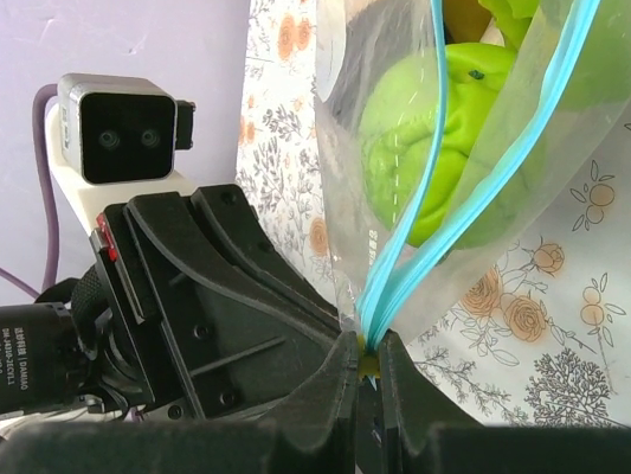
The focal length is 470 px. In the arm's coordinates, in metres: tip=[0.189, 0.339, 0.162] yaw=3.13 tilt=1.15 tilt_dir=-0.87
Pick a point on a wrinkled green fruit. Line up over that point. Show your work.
Wrinkled green fruit: pixel (397, 125)
Where the gripper would land: (614, 304)
Offset right in the image ≈ -0.008 m
Offset up in the image ≈ 0.072 m
Image right, in the arm's axes = (cos(yaw), sin(yaw)) = (cos(3.13), sin(3.13)) = (-1.000, 0.012)
Image up, in the arm's axes = (-sin(yaw), cos(yaw)) = (-0.012, -1.000)
Move = offset right * image right + offset up * image up = -0.008 * (-1.000, 0.012) + 0.072 * (-0.012, -1.000) = (0.007, -0.072) m
Goal = tip + move = (0.189, 0.339) + (0.007, -0.072) = (0.196, 0.267) m
Distance to move = sqrt(0.007^2 + (-0.072)^2) = 0.072 m
Lined up before moving (within 0.02 m)? 0.072 >= 0.02, so no
